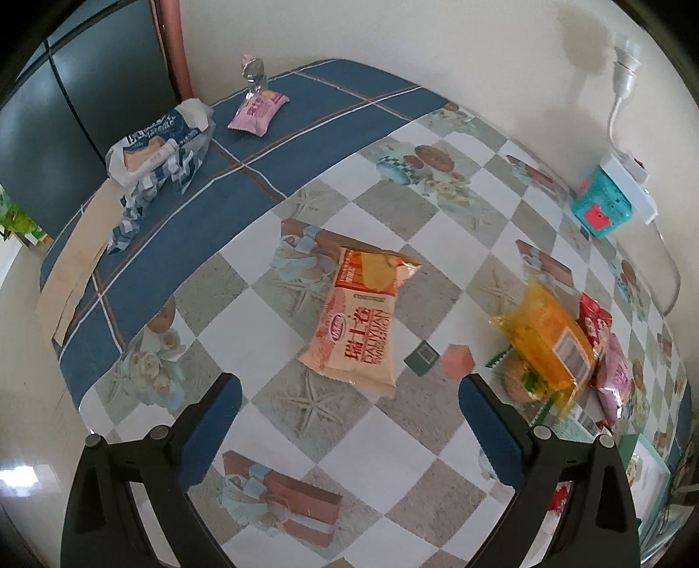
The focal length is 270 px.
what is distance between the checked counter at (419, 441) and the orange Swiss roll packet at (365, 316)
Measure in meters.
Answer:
About 0.101 meters.
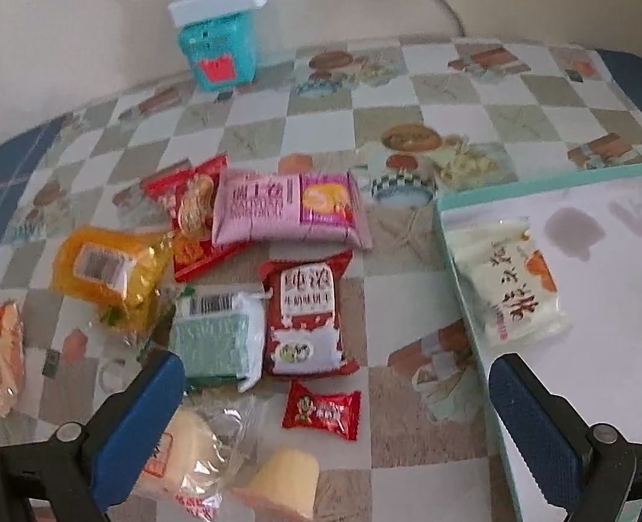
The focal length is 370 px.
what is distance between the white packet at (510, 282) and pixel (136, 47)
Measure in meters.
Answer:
About 0.520 meters.
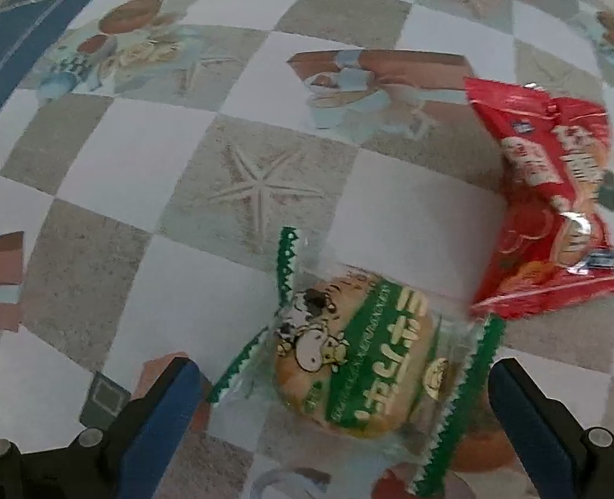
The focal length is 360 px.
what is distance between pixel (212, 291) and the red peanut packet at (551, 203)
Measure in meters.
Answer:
About 0.115 meters.
